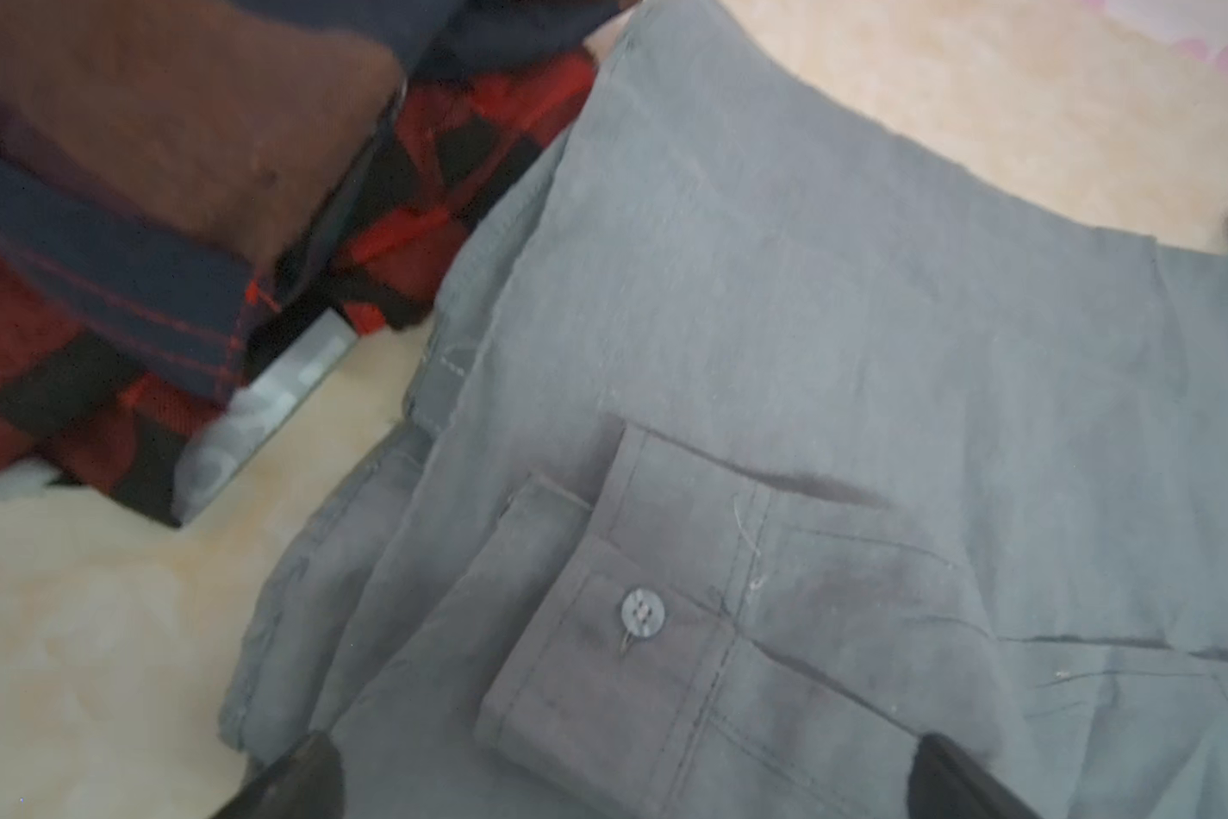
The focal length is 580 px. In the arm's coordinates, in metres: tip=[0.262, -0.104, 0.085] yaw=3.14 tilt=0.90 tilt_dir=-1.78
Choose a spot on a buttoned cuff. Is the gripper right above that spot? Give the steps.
Buttoned cuff: at (664, 665)
Spot straight below the gripper: (544, 747)
Error right in the picture ≈ 0.031 m
Error up in the picture ≈ 0.019 m
Picture right, in the arm's axes = (cos(yaw), sin(yaw)) = (cos(3.14), sin(3.14)) = (-1.000, 0.002)
Picture up, in the arm's axes = (-sin(yaw), cos(yaw)) = (-0.002, -1.000)
Move = error right × picture right + error up × picture up = 0.031 × (-1.000, 0.002) + 0.019 × (-0.002, -1.000) = (-0.031, -0.019) m
Target = tip + move = (0.262, -0.104) + (-0.031, -0.019) = (0.231, -0.123) m
Length of the move = √((-0.031)² + (-0.019)²) = 0.036 m
Lined up (within 0.02 m)? 0.036 ≥ 0.02, so no
